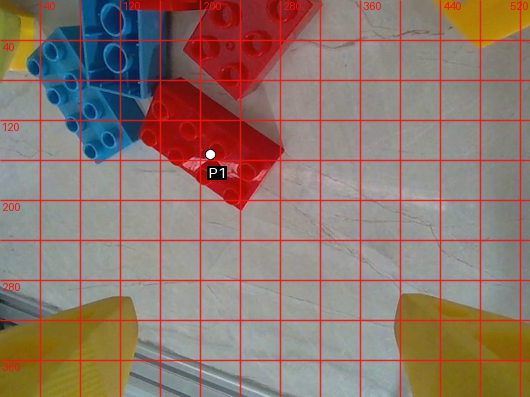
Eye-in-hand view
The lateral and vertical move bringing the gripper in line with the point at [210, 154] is 2.4 centimeters to the left and 1.1 centimeters up.
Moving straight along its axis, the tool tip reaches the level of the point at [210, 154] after 8.2 centimeters.
